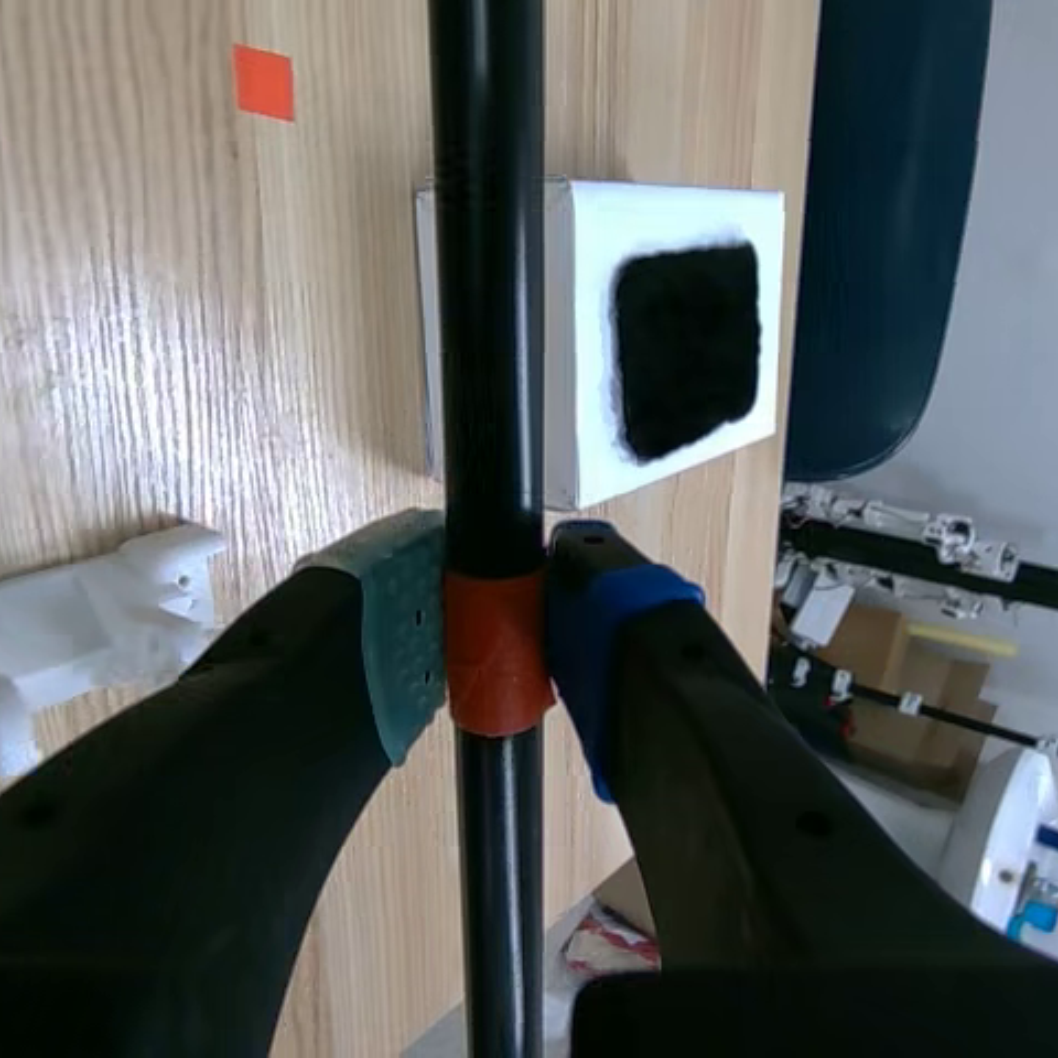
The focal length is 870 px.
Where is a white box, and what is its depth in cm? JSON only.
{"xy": [602, 225], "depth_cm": 29.1}
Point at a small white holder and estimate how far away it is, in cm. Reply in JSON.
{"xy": [9, 649], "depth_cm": 22.7}
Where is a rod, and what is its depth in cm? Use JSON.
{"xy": [486, 42], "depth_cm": 9.3}
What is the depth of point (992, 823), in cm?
186.2
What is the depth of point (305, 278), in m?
0.296
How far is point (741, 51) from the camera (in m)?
0.469
